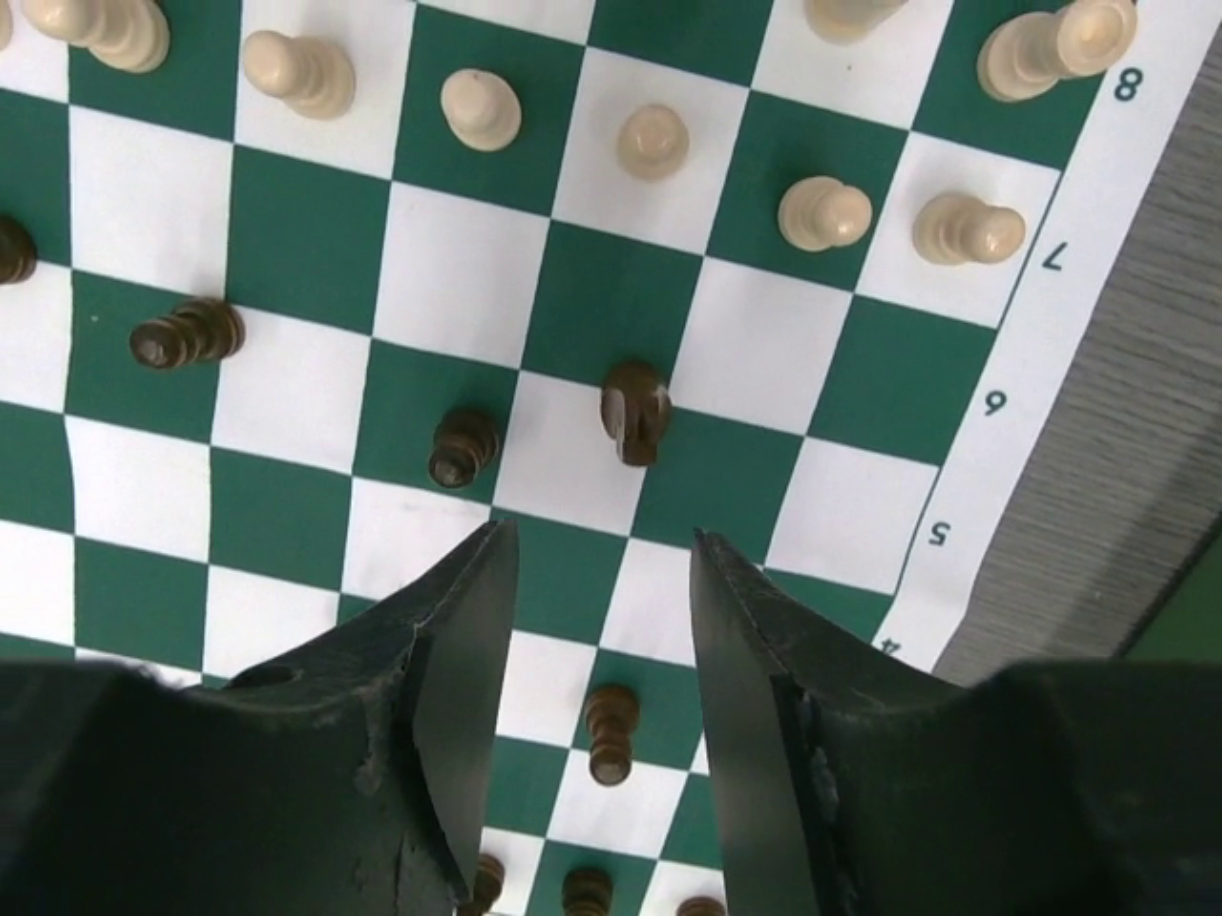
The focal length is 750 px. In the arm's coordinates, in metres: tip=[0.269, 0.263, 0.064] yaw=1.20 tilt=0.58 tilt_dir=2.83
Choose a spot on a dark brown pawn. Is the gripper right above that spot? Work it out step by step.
Dark brown pawn: at (201, 333)
Going straight down, the gripper lands at: (610, 474)
Offset right in the picture ≈ -0.093 m
Offset up in the picture ≈ 0.038 m
Picture right, in the arm's axes = (cos(yaw), sin(yaw)) = (cos(1.20), sin(1.20)) = (0.362, 0.932)
Picture up, in the arm's axes = (-sin(yaw), cos(yaw)) = (-0.932, 0.362)
Move = offset right * picture right + offset up * picture up = -0.093 * (0.362, 0.932) + 0.038 * (-0.932, 0.362) = (-0.069, -0.073) m
New position = tip + move = (0.269, 0.263) + (-0.069, -0.073) = (0.200, 0.190) m
Length of the move = sqrt((-0.069)^2 + (-0.073)^2) = 0.100 m
Lined up (within 0.02 m)? 0.100 >= 0.02, so no
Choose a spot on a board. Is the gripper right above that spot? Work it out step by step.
Board: at (201, 516)
Going straight down, the gripper lands at: (610, 474)
Offset right in the picture ≈ -0.110 m
Offset up in the picture ≈ -0.014 m
Picture right, in the arm's axes = (cos(yaw), sin(yaw)) = (cos(1.20), sin(1.20)) = (0.362, 0.932)
Picture up, in the arm's axes = (-sin(yaw), cos(yaw)) = (-0.932, 0.362)
Move = offset right * picture right + offset up * picture up = -0.110 * (0.362, 0.932) + (-0.014) * (-0.932, 0.362) = (-0.027, -0.108) m
New position = tip + move = (0.269, 0.263) + (-0.027, -0.108) = (0.242, 0.155) m
Length of the move = sqrt((-0.027)^2 + (-0.108)^2) = 0.111 m
Lined up (within 0.02 m)? 0.111 >= 0.02, so no
